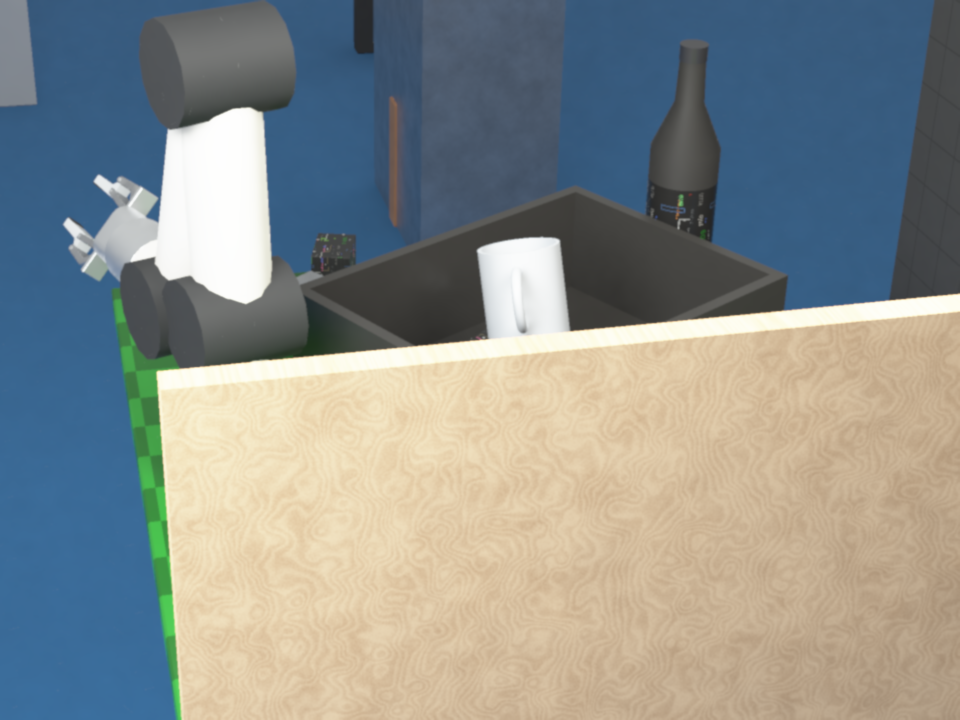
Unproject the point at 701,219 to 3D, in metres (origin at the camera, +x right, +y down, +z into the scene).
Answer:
(0.240, -0.152, 1.923)

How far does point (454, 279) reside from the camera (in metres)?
1.88

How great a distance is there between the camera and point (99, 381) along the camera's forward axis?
339.9cm

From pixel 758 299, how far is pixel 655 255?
170 millimetres

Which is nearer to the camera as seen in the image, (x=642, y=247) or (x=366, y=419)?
(x=366, y=419)

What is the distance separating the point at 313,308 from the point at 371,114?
302.4cm

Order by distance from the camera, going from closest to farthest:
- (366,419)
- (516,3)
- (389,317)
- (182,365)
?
1. (366,419)
2. (182,365)
3. (389,317)
4. (516,3)

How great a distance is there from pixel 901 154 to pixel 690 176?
2788 millimetres

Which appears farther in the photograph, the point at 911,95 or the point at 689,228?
the point at 911,95

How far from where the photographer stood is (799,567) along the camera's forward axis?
1.11 m

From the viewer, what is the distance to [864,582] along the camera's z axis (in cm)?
112.9

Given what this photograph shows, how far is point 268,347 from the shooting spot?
5.231 feet

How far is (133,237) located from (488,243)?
38.6cm

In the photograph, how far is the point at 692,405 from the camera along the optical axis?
3.381 feet

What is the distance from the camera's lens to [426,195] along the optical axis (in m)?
3.76

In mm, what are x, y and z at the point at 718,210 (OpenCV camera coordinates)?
(562, -353, 4188)

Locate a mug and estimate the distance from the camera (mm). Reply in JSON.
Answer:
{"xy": [523, 288], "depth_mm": 1708}

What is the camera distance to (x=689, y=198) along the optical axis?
1.91 m
